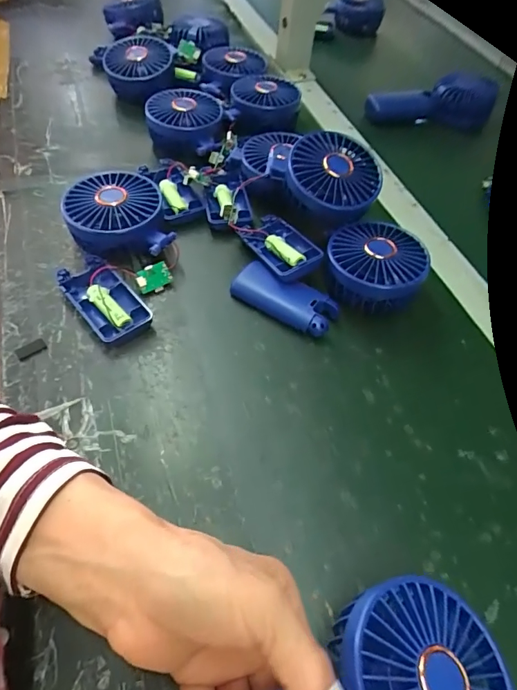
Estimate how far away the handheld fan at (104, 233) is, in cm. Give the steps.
Edge pixels: (121, 170), (112, 346)
True size ≈ 16.0 cm
Size in the image = √((121 - 112)² + (346 - 170)²) = 176 px
Focal length ≈ 430 px
Depth = focal length · true size / size in the image = 430 · 16.0 / 176 = 39.1 cm
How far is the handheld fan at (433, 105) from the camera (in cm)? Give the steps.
Edge pixels: (367, 96), (494, 105)
True size ≈ 18.6 cm
Size in the image = √((494 - 367)² + (105 - 96)²) = 127 px
Depth = focal length · true size / size in the image = 430 · 18.6 / 127 = 63.0 cm
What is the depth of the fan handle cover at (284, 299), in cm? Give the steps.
Edge pixels: (234, 278), (329, 327)
True size ≈ 9.5 cm
Size in the image = √((329 - 234)² + (327 - 278)²) = 107 px
Depth = focal length · true size / size in the image = 430 · 9.5 / 107 = 38.2 cm
